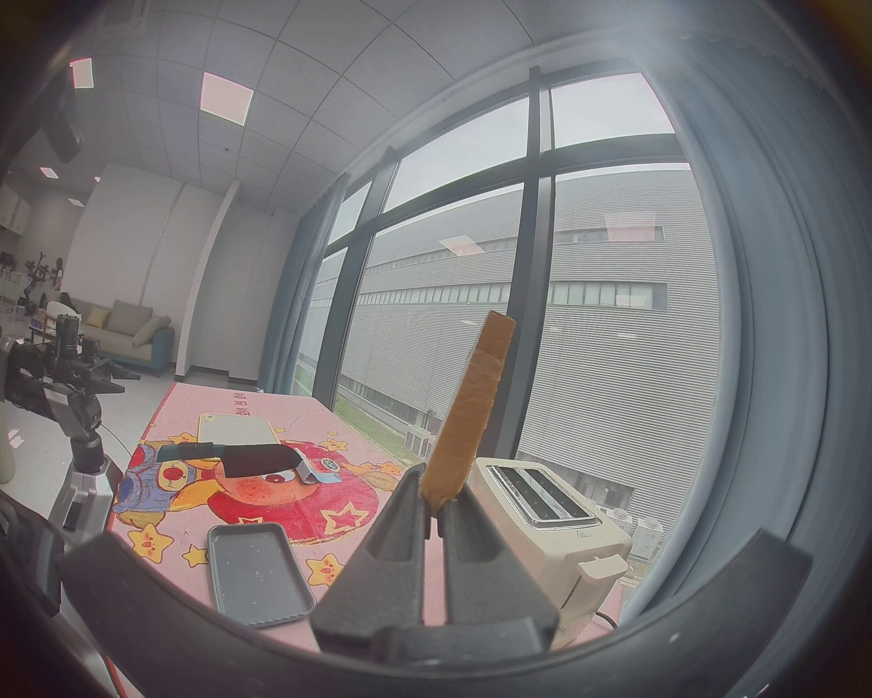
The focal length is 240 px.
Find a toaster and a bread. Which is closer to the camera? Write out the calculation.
Toaster: pixel (545, 521), depth ≈ 18.7 cm
Bread: pixel (469, 408), depth ≈ 7.1 cm
Depths: 7.1 < 18.7
Closer to the camera: bread
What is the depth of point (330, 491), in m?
0.390
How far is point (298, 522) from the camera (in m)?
0.280
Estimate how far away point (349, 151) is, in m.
1.875
